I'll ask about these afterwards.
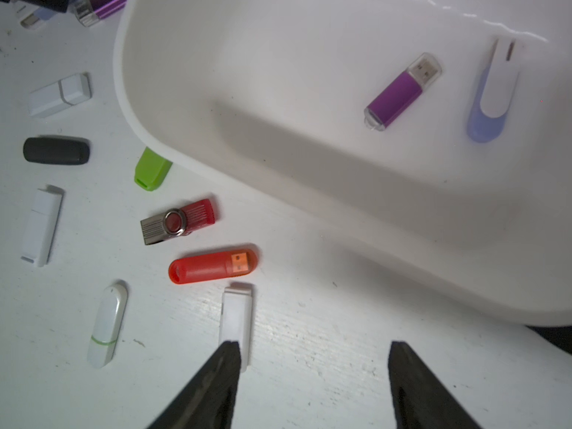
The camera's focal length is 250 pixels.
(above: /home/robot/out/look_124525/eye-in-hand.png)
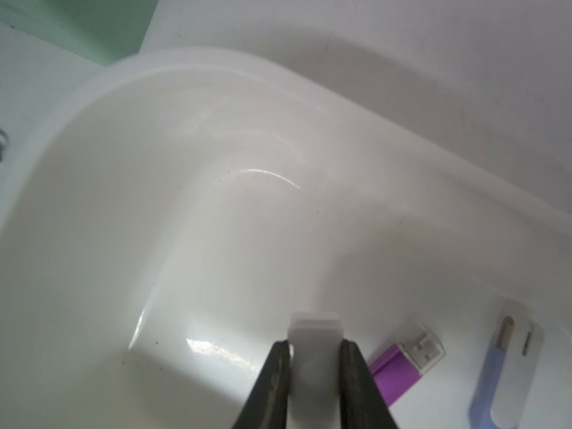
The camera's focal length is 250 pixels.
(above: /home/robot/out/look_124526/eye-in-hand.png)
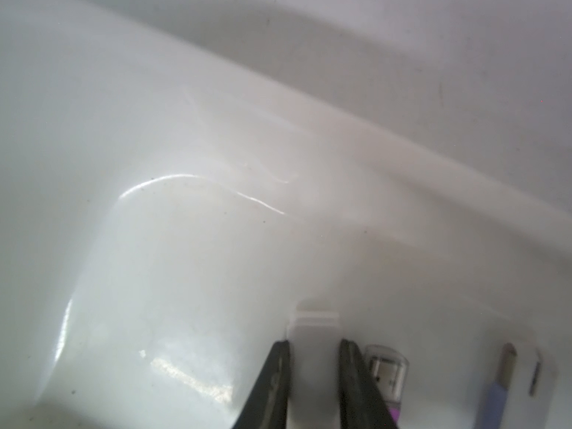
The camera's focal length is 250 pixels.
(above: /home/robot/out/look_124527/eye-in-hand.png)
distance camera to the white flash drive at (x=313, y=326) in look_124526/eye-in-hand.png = 3.4 in
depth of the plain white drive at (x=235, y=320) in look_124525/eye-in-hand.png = 6.7 in
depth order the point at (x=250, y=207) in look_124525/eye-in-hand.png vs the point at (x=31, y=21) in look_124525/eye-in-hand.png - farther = the point at (x=31, y=21) in look_124525/eye-in-hand.png
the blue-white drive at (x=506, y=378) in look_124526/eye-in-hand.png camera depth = 4.6 in
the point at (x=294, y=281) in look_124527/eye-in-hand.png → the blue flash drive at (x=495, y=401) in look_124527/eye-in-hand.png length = 3.5 in
